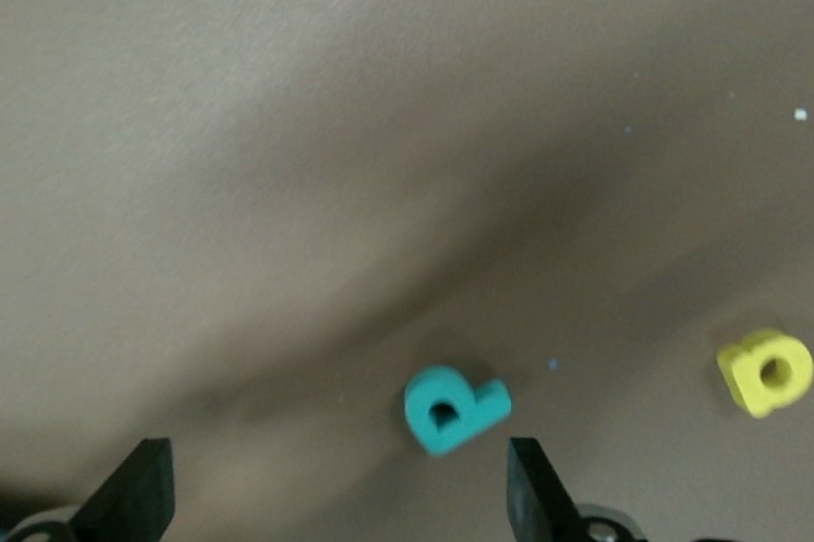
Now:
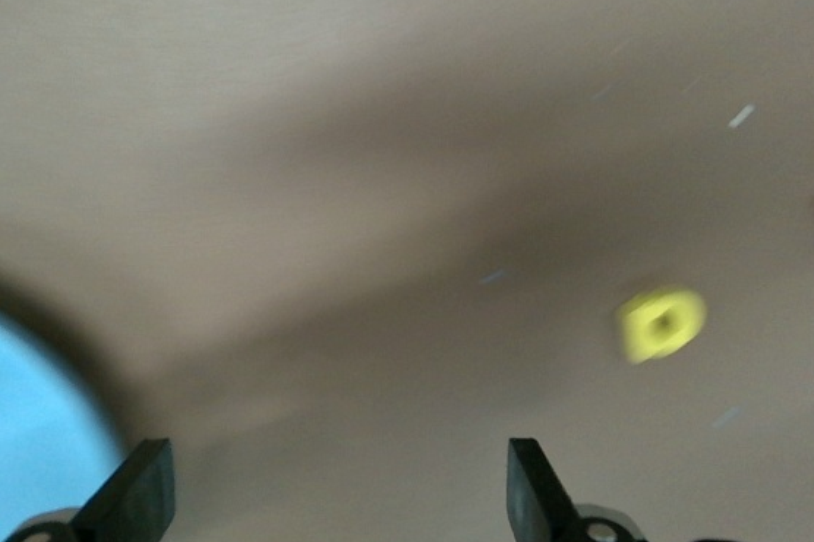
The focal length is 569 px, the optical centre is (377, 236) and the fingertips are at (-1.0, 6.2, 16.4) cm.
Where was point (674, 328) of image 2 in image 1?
[787, 376]
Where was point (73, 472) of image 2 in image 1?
out of view
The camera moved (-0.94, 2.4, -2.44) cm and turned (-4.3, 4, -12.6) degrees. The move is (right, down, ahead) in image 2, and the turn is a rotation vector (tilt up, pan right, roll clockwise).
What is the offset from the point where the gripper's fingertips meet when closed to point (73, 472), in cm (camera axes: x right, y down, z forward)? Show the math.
Same point in image 1: out of view, so can't triangulate
Depth by eye: about 22.8 cm
Right of the camera: about -12.3 cm
Down from the camera: about 9.6 cm
From the fingertips = (right, down, depth) - fingertips = (-12.3, 9.6, 22.8) - (-1.0, 6.2, 16.4) = (-11.3, 3.4, 6.4) cm
Is that point where the fingertips would close? no
